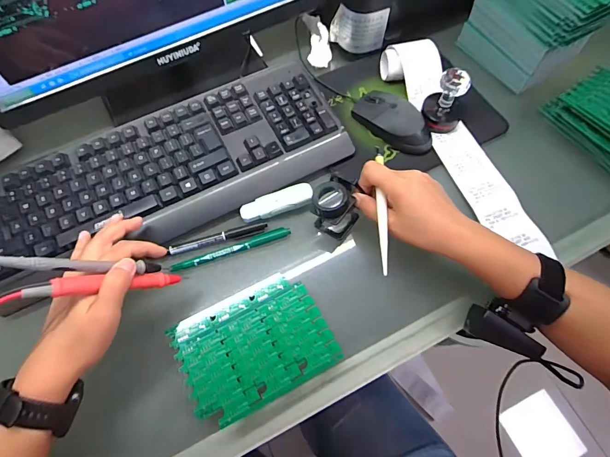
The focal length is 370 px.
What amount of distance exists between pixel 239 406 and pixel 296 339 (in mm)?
78

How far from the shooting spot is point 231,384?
342 mm

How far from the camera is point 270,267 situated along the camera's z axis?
41.4cm

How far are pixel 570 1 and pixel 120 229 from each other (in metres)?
0.537

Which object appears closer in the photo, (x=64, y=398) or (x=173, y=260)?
(x=64, y=398)

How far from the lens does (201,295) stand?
0.412 meters

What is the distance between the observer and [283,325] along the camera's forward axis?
36.5cm

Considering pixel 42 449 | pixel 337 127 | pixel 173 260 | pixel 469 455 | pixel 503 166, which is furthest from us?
pixel 469 455

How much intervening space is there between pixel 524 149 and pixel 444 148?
0.410 feet

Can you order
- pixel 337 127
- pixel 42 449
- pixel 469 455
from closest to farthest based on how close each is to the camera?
1. pixel 42 449
2. pixel 337 127
3. pixel 469 455

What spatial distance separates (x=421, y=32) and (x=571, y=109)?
0.231 m

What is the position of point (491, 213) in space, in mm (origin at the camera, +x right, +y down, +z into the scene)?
(219, -18, 431)

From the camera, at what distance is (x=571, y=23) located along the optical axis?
410 mm

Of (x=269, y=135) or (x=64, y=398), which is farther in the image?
(x=269, y=135)

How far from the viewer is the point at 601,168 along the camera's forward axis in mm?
450

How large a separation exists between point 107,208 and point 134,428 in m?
0.231

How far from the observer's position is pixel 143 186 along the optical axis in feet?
1.378

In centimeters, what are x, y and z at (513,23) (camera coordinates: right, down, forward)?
(26.9, -26.4, 47.2)

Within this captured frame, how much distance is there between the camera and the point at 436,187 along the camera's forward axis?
36.4 cm

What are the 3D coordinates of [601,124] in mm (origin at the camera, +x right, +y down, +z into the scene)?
(359, -126, 443)

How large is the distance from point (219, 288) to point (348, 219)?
16.9cm

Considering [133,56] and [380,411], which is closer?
[133,56]

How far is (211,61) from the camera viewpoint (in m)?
0.533
